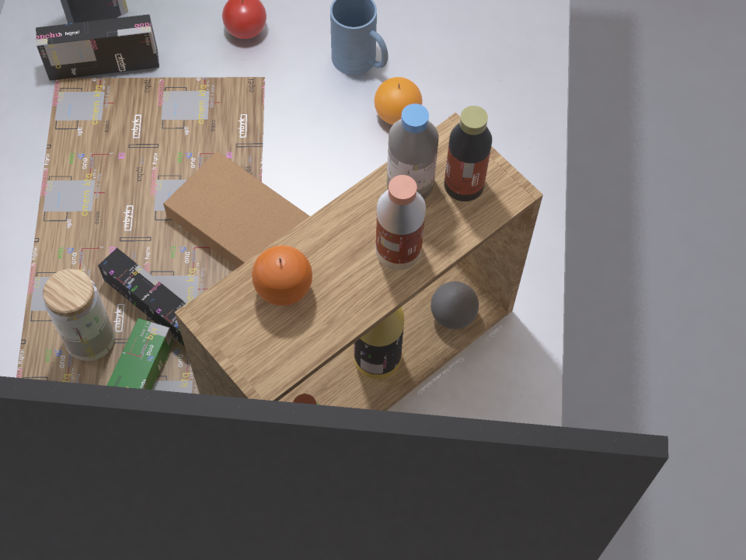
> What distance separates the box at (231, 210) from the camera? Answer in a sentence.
That's 173 centimetres.
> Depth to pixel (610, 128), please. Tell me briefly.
About 261 centimetres from the camera.
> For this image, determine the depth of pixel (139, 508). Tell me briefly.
131 centimetres, roughly.
